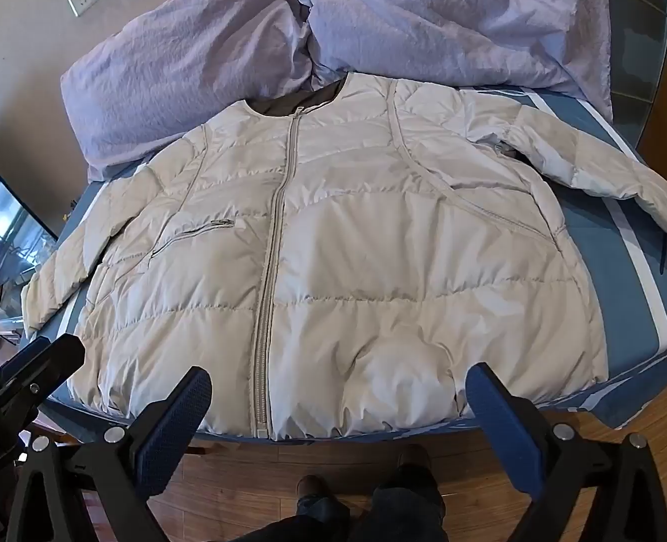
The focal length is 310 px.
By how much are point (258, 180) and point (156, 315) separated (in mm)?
211

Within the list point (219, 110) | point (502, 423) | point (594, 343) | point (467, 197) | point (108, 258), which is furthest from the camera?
point (219, 110)

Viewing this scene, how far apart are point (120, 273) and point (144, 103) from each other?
377 mm

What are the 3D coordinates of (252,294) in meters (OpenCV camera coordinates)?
(-0.071, 0.020, 0.265)

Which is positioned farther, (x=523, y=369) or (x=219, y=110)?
(x=219, y=110)

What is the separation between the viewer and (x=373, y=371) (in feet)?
0.708

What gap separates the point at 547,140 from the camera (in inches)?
11.60

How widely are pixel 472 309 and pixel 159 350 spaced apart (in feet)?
0.904

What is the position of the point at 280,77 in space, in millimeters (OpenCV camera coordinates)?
(-100, -362, 493)

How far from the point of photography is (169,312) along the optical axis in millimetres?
268

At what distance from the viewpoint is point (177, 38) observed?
0.395m

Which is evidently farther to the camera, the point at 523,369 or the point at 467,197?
the point at 467,197

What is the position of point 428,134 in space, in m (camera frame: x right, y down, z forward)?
(0.123, -0.179, 0.363)

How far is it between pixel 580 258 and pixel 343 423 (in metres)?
0.263

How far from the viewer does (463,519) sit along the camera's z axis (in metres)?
0.587

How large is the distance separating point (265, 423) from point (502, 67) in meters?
0.610

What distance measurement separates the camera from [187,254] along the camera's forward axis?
0.304 meters

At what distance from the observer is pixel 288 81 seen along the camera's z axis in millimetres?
502

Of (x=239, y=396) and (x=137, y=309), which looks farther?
(x=137, y=309)

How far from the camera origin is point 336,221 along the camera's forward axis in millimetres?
284

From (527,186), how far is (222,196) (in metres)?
0.353

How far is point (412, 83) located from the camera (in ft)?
1.437

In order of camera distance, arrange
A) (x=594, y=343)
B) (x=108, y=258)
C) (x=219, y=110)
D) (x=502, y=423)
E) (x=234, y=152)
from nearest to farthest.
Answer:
(x=502, y=423)
(x=594, y=343)
(x=108, y=258)
(x=234, y=152)
(x=219, y=110)
